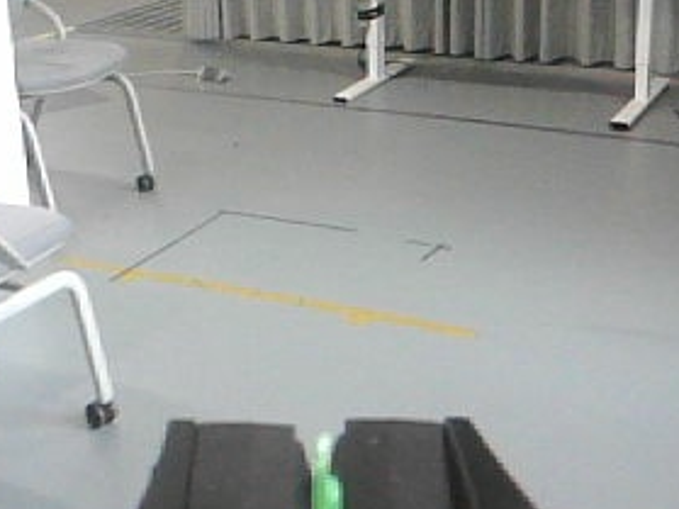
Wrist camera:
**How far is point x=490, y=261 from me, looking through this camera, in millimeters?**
2932 millimeters

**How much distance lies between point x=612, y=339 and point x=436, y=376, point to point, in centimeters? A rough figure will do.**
41 centimeters

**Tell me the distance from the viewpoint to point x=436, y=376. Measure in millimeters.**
2384 millimeters

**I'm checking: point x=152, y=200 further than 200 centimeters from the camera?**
yes

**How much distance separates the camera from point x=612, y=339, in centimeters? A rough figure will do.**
253 centimeters

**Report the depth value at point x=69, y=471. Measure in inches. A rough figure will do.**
83 inches

